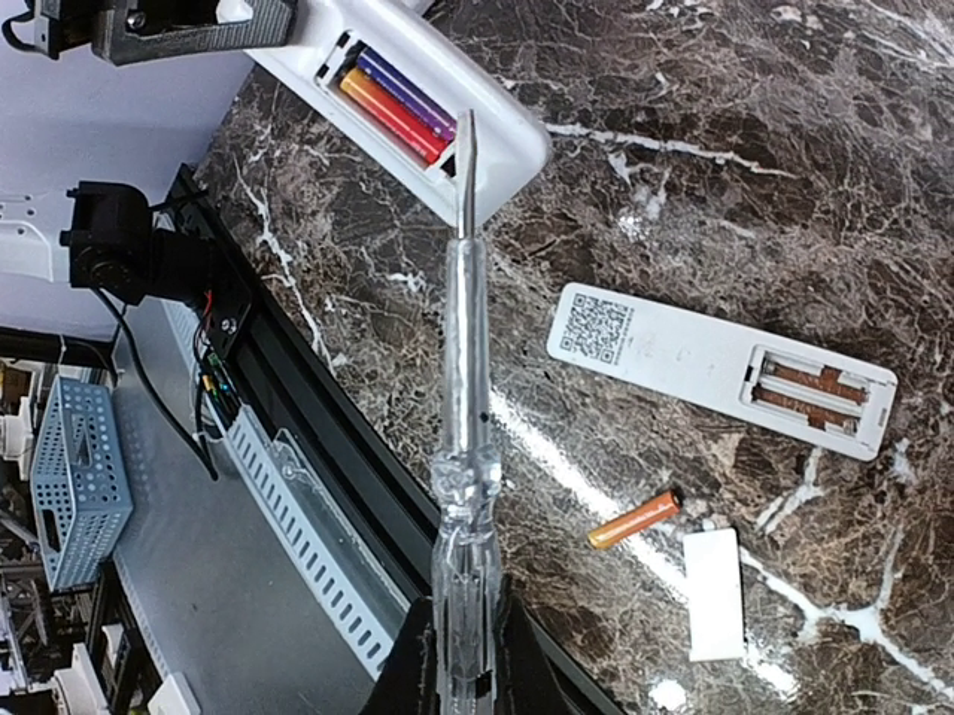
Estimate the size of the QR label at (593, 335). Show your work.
Actual size ≈ 2.6 cm
Edge pixels: (587, 356), (604, 299)
Apparent size = sqrt((604 - 587)^2 + (356 - 299)^2) = 59 px
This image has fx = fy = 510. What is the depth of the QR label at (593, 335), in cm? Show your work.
Distance from the camera = focal length * actual size / apparent size = 510 * 2.6 / 59 = 22.5 cm
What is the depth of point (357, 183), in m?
0.34
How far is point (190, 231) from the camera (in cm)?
48.0
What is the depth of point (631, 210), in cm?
23.0
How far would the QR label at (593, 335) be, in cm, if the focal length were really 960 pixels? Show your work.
Distance from the camera = focal length * actual size / apparent size = 960 * 2.6 / 59 = 42.3 cm
